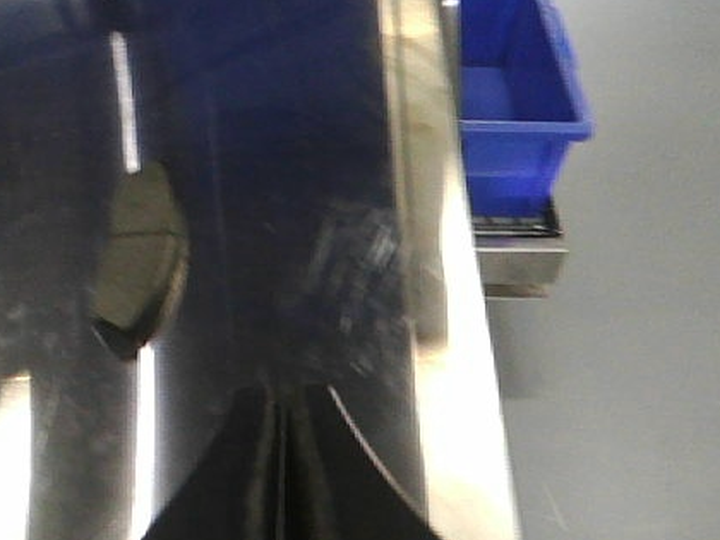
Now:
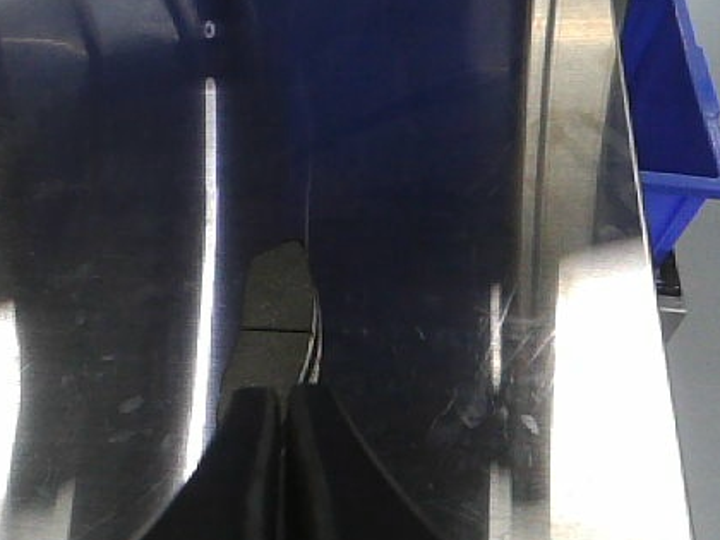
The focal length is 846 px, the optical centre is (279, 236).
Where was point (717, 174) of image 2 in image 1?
[577, 118]
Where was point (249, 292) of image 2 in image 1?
[118, 207]
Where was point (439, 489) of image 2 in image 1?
[283, 341]
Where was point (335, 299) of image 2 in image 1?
[194, 207]
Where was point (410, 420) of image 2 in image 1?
[259, 293]
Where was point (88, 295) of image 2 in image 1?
out of view
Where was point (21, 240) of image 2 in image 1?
out of view
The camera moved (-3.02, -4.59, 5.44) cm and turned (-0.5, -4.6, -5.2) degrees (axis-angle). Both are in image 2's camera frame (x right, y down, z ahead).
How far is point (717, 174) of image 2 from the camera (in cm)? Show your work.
Match in image 1: (577, 118)
Lens distortion: small
With the camera's turn undone = (577, 118) rotated by (0.5, 4.6, 5.2) degrees = (666, 138)
Disparity in x = 666 - 717 = -51 px
Pixels from centre = 666 - 279 = 387 px
Depth = (focal length * move right - pixels from centre * move ahead) / disparity = (846 * (-3.02) - 387 * 5.44) / (-51) = (-2554.92 - 2105.28) / (-51) = -4660.2 / (-51) = 91.4 cm
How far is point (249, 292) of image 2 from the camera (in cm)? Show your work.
Match in image 1: (118, 207)
Lens distortion: small
With the camera's turn undone = (118, 207) rotated by (0.5, 4.6, 5.2) degrees = (191, 189)
Disparity in y = 189 - 292 = -103 px
Pixels from centre = 189 - 236 = -47 px
Depth = (focal length * move down - pixels from centre * move ahead) / disparity = (846 * (-4.59) - (-47) * 5.44) / (-103) = (-3883.14 - (-255.68)) / (-103) = -3627.46 / (-103) = 35.2 cm
